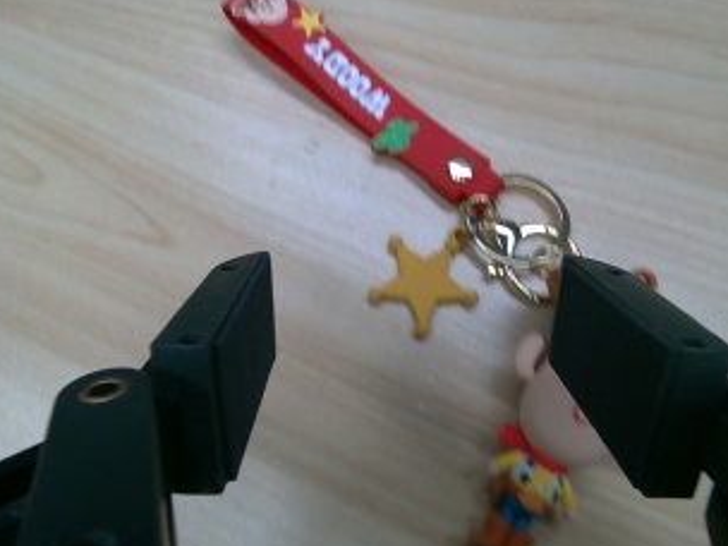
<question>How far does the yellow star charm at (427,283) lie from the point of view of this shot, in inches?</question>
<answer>5.8 in</answer>
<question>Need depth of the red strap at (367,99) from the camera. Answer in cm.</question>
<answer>16.1 cm</answer>
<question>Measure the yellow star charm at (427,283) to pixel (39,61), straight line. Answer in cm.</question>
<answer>15.3 cm</answer>
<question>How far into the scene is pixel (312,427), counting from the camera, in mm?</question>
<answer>137 mm</answer>
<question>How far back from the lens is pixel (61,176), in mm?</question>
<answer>164 mm</answer>
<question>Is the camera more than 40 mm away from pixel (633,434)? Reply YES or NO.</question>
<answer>YES</answer>
